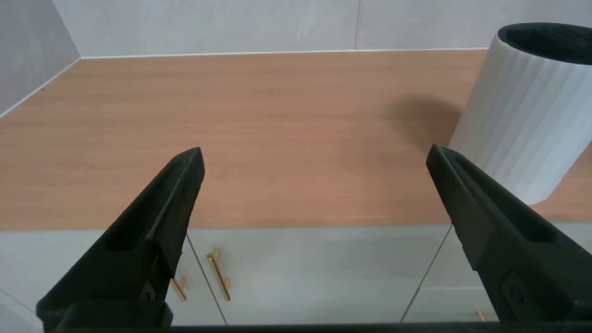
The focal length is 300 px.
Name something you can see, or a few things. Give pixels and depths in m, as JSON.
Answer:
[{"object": "holder", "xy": [527, 111], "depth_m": 0.323}]

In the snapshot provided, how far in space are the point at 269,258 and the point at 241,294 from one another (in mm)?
167

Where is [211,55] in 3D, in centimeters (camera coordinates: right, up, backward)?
(-23.2, 31.9, -83.1)

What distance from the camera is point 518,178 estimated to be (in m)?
0.371

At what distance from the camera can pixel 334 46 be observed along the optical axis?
0.838 metres

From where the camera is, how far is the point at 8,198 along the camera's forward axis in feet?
1.451

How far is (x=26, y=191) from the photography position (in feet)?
1.484

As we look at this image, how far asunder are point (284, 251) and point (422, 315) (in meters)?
0.463

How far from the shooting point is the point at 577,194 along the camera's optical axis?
0.423 m

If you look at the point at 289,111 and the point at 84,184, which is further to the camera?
the point at 289,111

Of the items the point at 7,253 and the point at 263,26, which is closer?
the point at 7,253

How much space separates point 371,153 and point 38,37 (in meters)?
0.832

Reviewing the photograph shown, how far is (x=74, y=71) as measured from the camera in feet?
2.556

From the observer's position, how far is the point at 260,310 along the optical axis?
0.651 meters

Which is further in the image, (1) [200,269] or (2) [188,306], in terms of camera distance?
(2) [188,306]

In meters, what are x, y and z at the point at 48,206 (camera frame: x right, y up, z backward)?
(-0.360, -0.055, -0.427)

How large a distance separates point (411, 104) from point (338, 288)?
39.9 centimetres

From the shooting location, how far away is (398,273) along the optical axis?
0.529 m
